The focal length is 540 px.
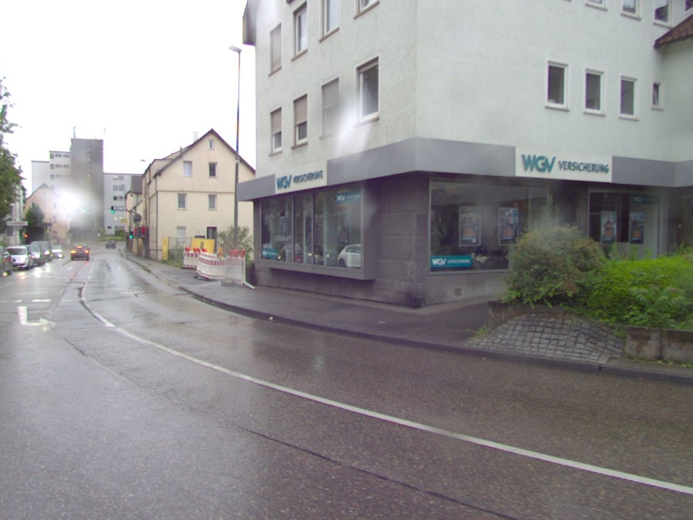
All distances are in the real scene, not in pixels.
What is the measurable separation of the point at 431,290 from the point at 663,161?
7.76m

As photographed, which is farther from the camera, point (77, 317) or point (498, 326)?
point (77, 317)

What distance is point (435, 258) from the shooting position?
12.5 m

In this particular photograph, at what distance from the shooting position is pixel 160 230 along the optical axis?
46.4m

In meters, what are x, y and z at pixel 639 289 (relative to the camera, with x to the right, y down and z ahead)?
(4.03, 0.39, 8.09)

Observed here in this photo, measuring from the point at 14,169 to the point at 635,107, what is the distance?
37.3 m

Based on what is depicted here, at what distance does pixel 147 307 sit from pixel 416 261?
736 centimetres

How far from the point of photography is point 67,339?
8.80 metres

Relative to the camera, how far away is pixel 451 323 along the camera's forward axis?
10.5m

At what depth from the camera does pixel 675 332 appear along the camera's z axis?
755 cm

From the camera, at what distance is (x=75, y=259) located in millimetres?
51645

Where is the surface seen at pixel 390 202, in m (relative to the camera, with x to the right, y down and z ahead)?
(1.00, -1.32, 12.93)

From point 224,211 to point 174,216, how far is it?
4.59m

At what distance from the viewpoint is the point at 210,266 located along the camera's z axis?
86.4ft

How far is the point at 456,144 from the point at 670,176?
7.54 m

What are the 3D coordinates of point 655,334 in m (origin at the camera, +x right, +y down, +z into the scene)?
(4.03, 0.95, 7.71)

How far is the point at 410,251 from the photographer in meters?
12.4

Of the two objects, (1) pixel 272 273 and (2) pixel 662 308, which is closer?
(2) pixel 662 308

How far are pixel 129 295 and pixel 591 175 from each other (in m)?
14.3

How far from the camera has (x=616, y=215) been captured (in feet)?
52.2

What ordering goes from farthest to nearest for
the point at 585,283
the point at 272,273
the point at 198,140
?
the point at 198,140 > the point at 272,273 > the point at 585,283

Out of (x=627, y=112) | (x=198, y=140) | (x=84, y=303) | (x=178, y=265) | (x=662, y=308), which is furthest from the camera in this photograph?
(x=198, y=140)

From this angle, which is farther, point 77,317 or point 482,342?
point 77,317
